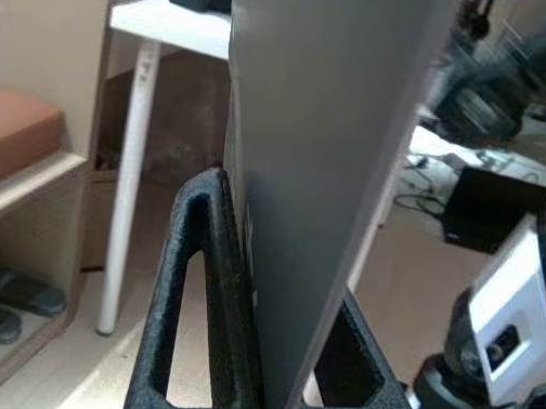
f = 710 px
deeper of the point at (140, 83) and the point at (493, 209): the point at (493, 209)
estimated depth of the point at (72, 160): 4.4ft
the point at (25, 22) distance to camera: 4.2ft
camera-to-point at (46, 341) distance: 4.9ft
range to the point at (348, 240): 0.2ft
